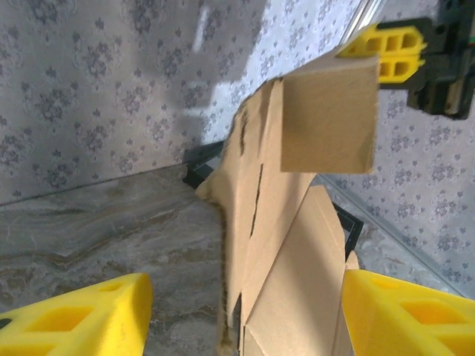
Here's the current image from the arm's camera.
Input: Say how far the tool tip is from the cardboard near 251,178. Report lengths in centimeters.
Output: Around 6 cm, I'd say.
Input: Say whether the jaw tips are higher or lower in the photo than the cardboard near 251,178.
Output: The jaw tips are lower in the photo.
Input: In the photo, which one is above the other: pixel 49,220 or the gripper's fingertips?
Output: In the photo, pixel 49,220 is above the gripper's fingertips.
